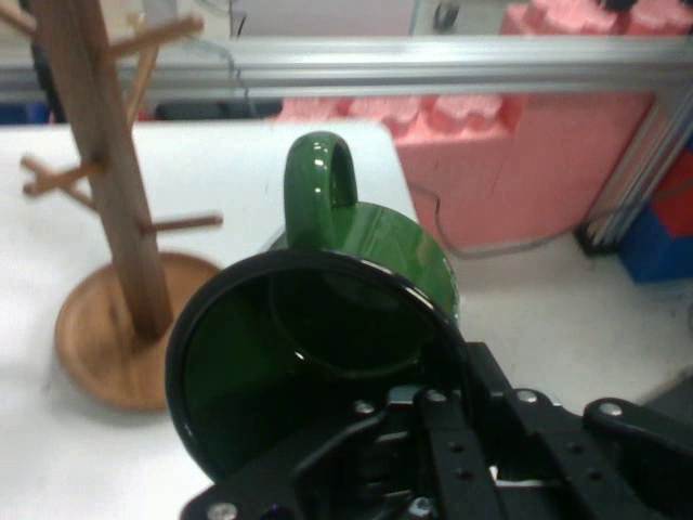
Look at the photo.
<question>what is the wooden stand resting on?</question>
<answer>it's standing on a white tabletop.</answer>
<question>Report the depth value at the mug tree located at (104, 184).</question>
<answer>39.7 centimetres</answer>
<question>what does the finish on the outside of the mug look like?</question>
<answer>it's smooth and glossy, with bright reflections on it.</answer>
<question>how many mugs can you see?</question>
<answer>just one</answer>
